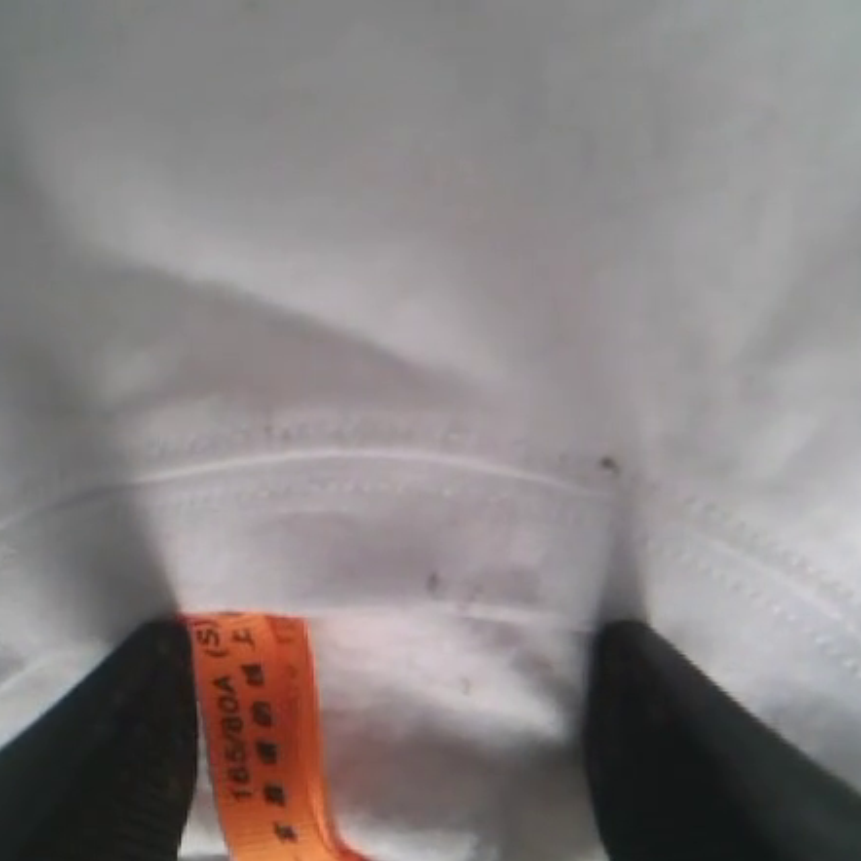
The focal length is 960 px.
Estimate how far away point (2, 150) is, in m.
0.097
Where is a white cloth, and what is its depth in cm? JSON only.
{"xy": [258, 302], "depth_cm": 9.9}
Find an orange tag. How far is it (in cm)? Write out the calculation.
Pixel: (252, 657)
Edge pixels: (208, 759), (319, 730)
Apparent size = √((319 - 208)² + (759 - 730)²) = 115 px
Physical size ≈ 1.3 cm
Distance = focal length · physical size / apparent size = 960 · 1.3 / 115 = 10.9 cm
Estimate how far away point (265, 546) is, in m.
0.104
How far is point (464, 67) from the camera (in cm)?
9.2
